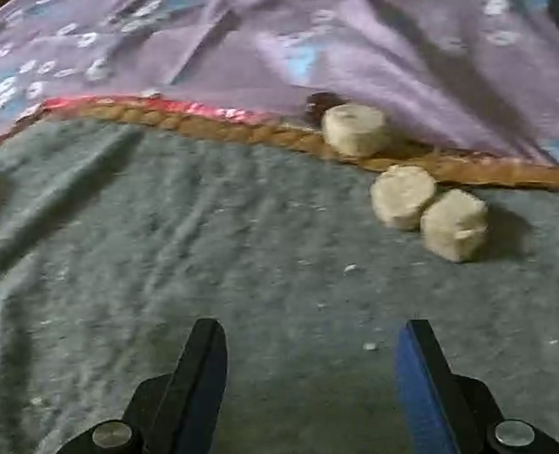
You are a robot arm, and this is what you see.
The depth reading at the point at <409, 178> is 210 mm.
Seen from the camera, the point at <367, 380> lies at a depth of 175 mm.
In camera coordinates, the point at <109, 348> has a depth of 205 mm.
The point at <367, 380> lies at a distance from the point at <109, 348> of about 105 mm.
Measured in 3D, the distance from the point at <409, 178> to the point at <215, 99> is 137 mm.
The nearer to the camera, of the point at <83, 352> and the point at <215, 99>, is the point at <83, 352>.
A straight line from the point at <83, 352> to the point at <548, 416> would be 181 mm long.
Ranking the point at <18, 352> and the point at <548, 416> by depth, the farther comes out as the point at <18, 352>.
